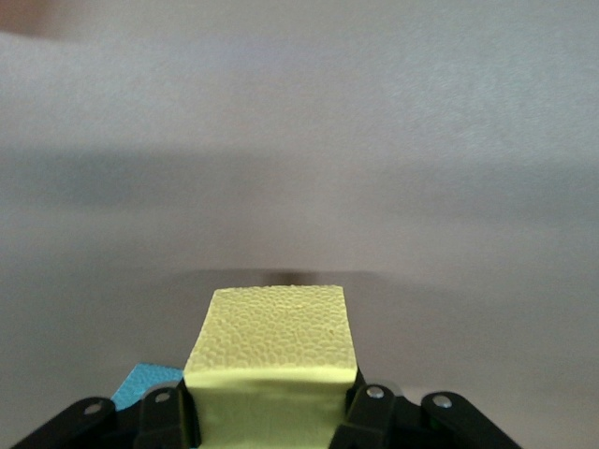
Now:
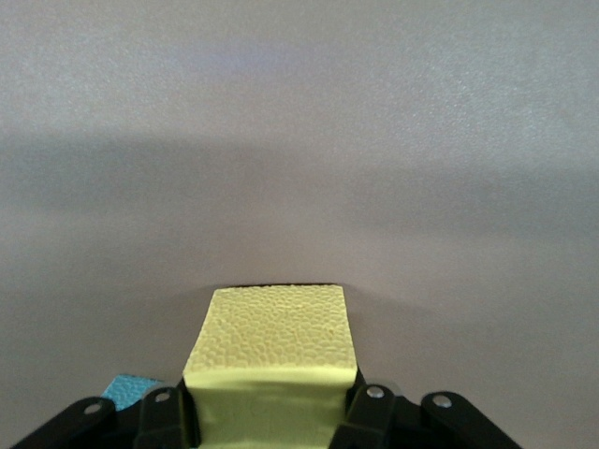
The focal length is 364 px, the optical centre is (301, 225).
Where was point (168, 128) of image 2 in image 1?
[173, 136]
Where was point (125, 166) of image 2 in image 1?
[135, 171]
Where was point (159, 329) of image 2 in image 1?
[170, 320]
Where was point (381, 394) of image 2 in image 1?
on the gripper
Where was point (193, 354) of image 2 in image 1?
on the gripper
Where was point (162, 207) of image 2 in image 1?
[169, 208]
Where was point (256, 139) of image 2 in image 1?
[253, 144]
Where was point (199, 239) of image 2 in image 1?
[204, 237]
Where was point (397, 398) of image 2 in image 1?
on the gripper
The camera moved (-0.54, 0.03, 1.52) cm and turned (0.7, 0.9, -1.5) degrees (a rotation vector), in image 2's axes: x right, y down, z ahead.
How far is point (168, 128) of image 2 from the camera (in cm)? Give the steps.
Match in image 1: (173, 136)
Lens distortion: small
Without the rotation = (173, 136) rotated by (-0.7, -0.9, 1.5) degrees = (169, 137)
Parallax in y = 137 - 128 = 9 px, too small to triangulate
Depth ≈ 15.5 cm
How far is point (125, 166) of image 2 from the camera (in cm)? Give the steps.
Match in image 1: (135, 171)
Lens distortion: small
Without the rotation = (135, 171) rotated by (-0.7, -0.9, 1.5) degrees = (130, 171)
Parallax in x = 130 - 125 = 5 px, too small to triangulate
Depth ≈ 15.9 cm
